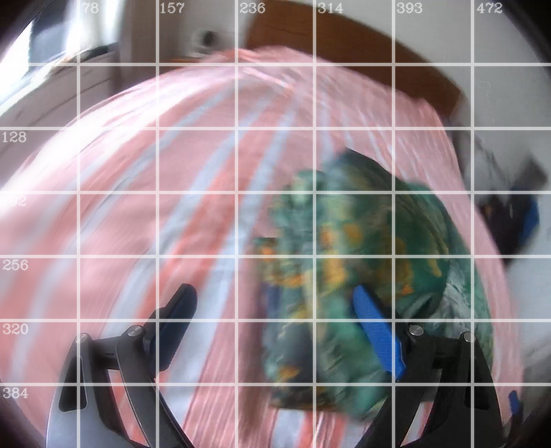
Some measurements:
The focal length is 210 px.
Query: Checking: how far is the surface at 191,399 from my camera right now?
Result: 13.0cm
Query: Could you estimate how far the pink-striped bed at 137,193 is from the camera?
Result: 24.1cm
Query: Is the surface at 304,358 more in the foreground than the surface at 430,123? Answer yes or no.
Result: Yes
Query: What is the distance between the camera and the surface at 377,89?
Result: 106.7cm
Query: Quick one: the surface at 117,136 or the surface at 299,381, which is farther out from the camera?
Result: The surface at 117,136
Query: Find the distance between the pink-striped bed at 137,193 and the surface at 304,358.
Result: 27.3cm
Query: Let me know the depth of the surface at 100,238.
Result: 18.9cm
